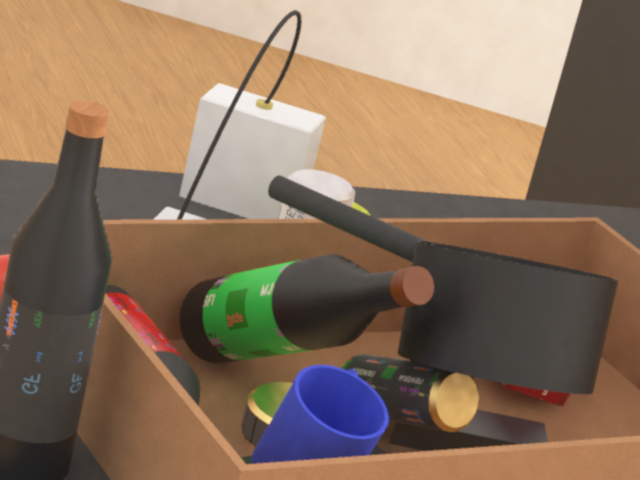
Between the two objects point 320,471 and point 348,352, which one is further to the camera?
point 348,352

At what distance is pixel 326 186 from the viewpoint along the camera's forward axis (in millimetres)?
1971

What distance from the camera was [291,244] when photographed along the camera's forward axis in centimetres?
188.8

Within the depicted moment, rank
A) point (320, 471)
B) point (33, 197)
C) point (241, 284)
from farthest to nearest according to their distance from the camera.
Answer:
point (33, 197), point (241, 284), point (320, 471)

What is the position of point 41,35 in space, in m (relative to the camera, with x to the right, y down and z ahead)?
(-0.613, -0.450, 4.580)

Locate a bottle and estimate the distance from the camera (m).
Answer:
(293, 307), 1.686 m

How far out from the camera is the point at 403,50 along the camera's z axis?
4.804m

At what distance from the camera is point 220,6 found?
191.90 inches

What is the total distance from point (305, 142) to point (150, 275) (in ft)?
1.148

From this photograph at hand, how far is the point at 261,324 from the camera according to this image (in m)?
1.729

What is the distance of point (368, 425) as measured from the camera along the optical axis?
1608mm

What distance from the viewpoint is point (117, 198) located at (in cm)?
214.6

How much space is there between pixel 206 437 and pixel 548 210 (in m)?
0.980

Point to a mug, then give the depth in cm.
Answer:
(334, 408), 162.7 cm

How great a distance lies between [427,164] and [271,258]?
8.272 ft

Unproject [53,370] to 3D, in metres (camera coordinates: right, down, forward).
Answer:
(-0.200, 0.098, 1.558)

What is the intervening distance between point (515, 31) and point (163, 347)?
3.123 meters

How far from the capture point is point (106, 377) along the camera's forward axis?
5.382ft

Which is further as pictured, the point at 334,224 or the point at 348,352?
the point at 348,352
